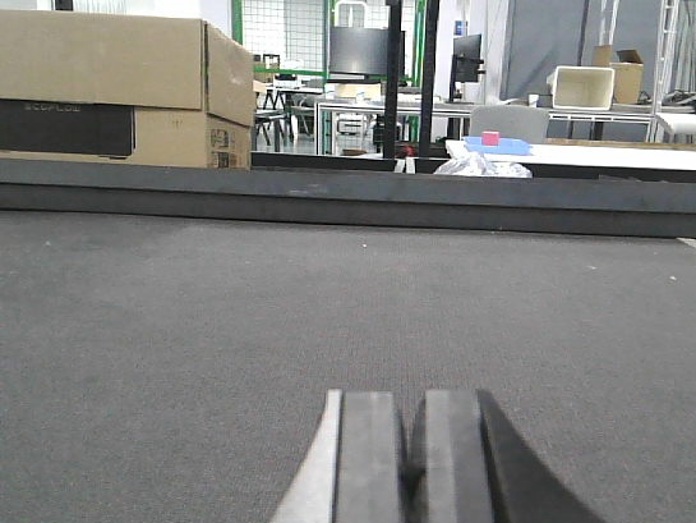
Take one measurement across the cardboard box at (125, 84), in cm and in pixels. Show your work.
Actual size ≈ 21.3 cm
Edges: (122, 161), (129, 17)
Size in pixels = √((129 - 122)² + (161 - 17)²) = 144 px
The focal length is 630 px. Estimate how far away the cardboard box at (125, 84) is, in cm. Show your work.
Distance from the camera = focal length · actual size / size in pixels = 630 · 21.3 / 144 = 93.2 cm
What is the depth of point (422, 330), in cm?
59.5
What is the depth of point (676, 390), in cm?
50.2
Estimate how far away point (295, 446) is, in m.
0.400
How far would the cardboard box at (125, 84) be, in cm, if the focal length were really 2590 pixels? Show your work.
Distance from the camera = focal length · actual size / size in pixels = 2590 · 21.3 / 144 = 383.1 cm
